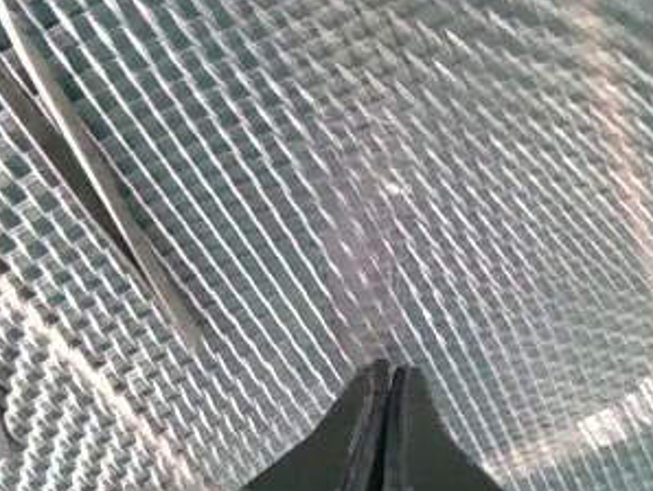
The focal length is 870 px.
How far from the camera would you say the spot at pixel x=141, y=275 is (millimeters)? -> About 222 mm.
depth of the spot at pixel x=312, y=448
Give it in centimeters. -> About 10.3 cm.
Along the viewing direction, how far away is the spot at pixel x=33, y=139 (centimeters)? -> About 19.6 cm.
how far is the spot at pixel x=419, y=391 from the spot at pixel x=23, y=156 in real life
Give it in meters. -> About 0.114 m.
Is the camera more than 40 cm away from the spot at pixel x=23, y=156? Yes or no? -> No.
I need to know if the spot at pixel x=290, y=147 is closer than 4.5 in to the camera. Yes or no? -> No.
